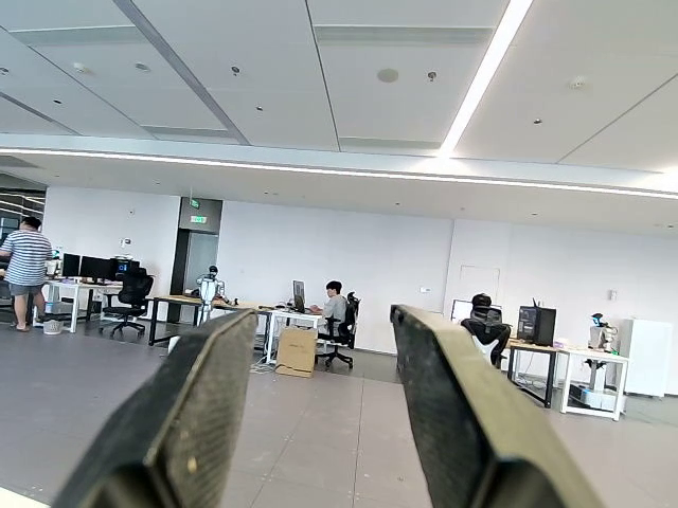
- Which is closer to the camera if you compare the surface at (x=568, y=75) and the surface at (x=456, y=406)?
= surface at (x=456, y=406)
